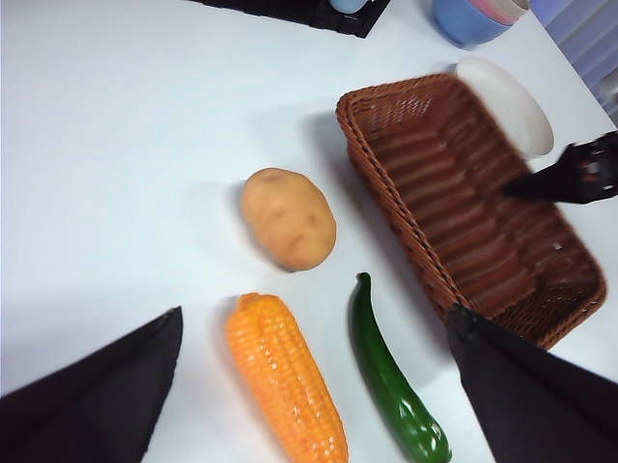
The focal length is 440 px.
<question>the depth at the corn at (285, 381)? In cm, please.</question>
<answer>28.1</answer>
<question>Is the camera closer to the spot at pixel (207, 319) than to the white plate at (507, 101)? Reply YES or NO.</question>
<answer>YES</answer>
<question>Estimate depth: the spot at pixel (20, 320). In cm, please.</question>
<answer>27.5</answer>
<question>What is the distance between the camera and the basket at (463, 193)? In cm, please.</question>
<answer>50.9</answer>
